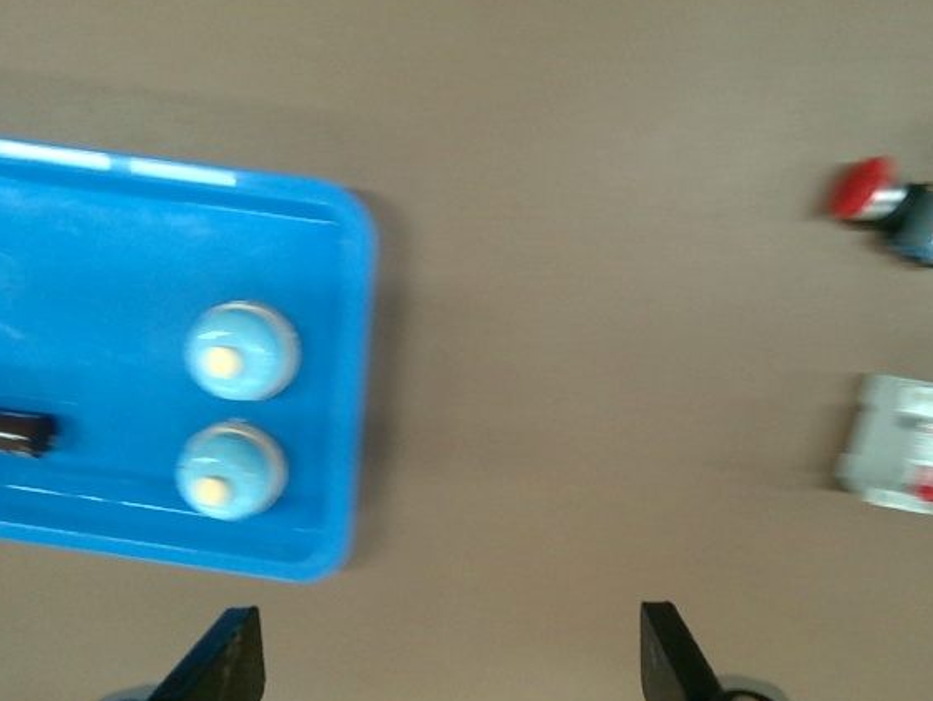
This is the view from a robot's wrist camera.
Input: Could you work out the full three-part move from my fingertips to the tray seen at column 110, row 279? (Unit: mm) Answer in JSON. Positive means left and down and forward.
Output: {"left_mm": 238, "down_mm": -96, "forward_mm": 269}
